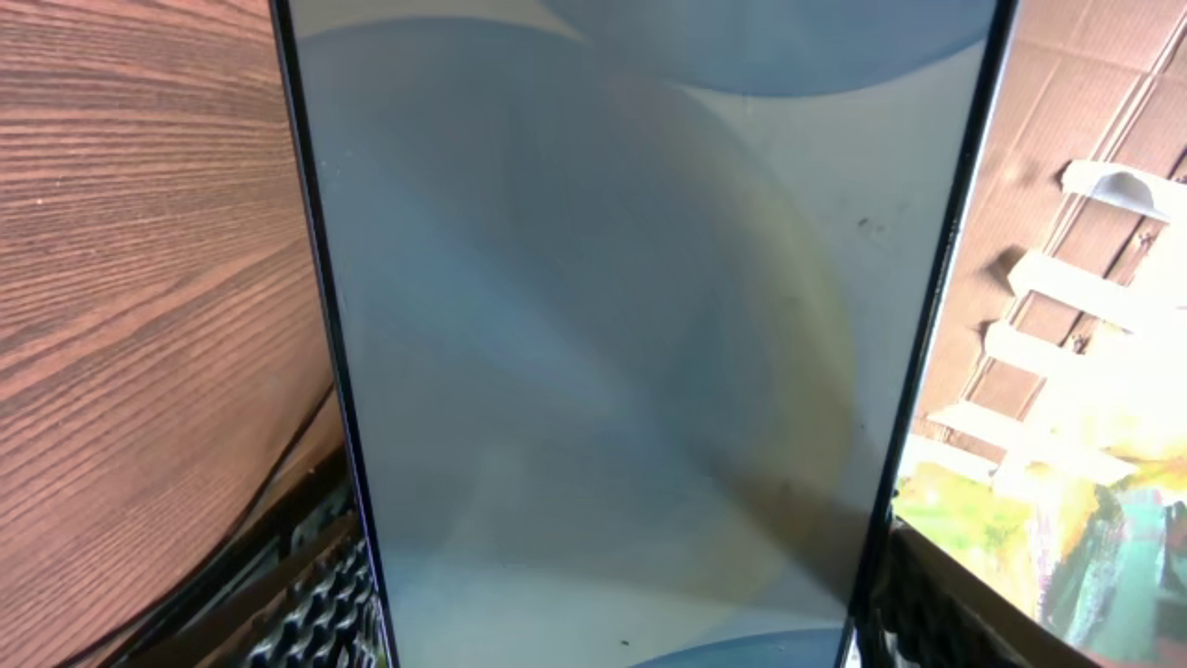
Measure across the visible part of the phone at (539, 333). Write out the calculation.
True span ~ 7.6 cm
Opposite edges: (329, 333), (928, 333)
Span in pixels = 928 - 329 = 599 px
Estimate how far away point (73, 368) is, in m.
0.24
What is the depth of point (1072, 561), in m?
1.03
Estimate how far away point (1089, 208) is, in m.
0.83
